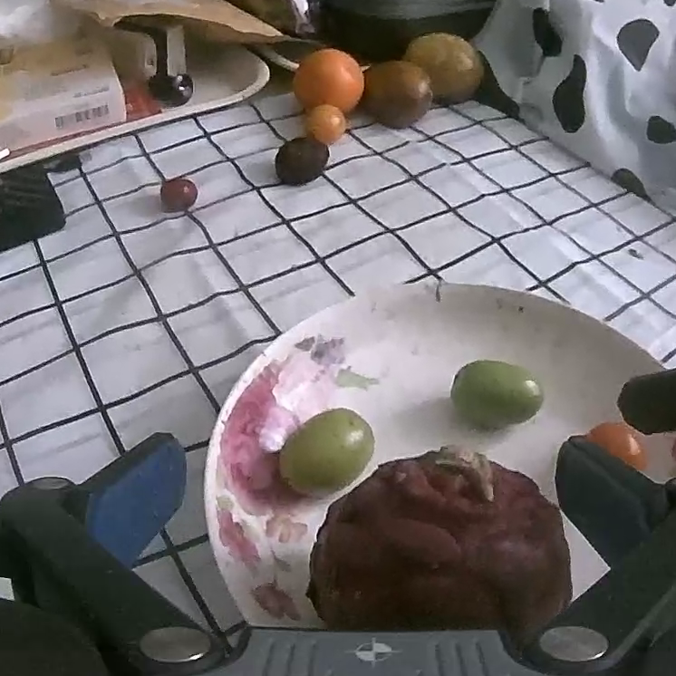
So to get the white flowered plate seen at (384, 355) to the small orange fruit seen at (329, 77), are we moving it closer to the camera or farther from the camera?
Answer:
farther
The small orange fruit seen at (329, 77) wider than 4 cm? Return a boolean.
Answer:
True
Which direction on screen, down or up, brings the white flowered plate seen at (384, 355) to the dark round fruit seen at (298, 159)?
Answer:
up
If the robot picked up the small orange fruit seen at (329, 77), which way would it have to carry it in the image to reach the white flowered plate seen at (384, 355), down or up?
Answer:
down
